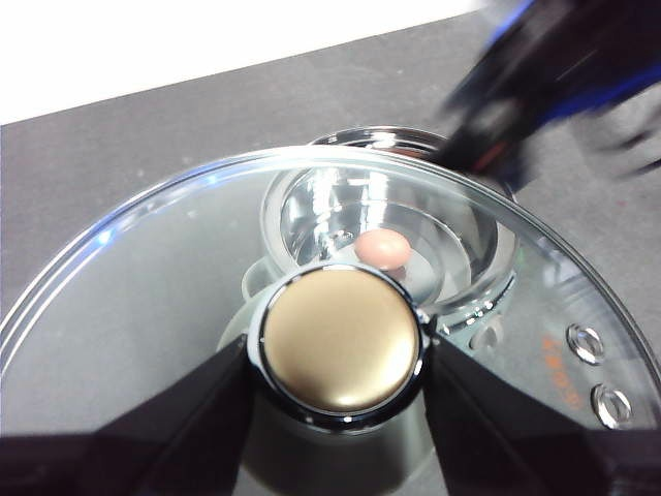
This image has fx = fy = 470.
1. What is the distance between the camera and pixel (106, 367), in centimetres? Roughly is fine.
Roughly 47cm from the viewpoint.
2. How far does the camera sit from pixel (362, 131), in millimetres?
Estimated at 496mm.
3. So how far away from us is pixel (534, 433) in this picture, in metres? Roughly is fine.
It's about 0.08m away.
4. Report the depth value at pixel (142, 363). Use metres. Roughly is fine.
Roughly 0.47m from the viewpoint.
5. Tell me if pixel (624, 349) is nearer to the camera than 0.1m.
no
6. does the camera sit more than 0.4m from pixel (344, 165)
no
